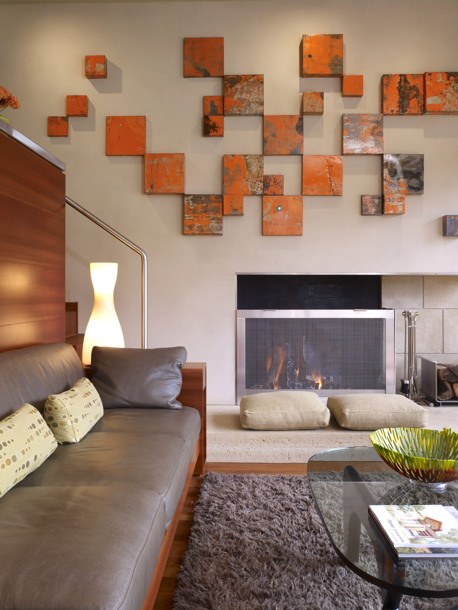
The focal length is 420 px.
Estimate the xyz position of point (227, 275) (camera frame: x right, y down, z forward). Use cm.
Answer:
(-1, -26, 371)

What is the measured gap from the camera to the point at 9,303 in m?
2.05

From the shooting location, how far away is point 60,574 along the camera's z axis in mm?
863

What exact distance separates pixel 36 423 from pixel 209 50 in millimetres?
3438

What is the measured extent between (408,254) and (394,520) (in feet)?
9.58

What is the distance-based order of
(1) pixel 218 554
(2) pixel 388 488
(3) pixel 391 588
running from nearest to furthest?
(3) pixel 391 588 → (2) pixel 388 488 → (1) pixel 218 554

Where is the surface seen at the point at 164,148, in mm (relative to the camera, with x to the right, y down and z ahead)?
(-570, -1375, 3701)

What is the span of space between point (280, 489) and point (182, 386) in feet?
2.48

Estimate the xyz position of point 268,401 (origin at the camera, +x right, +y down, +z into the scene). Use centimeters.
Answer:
(28, 69, 301)

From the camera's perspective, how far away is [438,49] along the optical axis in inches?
144

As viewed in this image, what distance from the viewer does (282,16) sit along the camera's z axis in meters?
3.65

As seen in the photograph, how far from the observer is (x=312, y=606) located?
1366 millimetres

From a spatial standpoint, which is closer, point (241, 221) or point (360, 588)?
point (360, 588)

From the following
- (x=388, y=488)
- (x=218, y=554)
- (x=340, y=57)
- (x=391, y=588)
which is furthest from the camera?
(x=340, y=57)

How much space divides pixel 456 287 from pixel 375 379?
1.27m

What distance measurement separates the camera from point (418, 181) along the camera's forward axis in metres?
3.64

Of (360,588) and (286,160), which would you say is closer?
(360,588)

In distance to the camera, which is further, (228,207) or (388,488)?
(228,207)

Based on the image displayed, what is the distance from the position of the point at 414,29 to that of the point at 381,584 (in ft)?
13.8

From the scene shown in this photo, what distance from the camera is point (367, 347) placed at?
370 centimetres

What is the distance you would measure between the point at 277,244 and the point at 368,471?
2.44 metres

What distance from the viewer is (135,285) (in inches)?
147

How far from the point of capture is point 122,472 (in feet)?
4.53
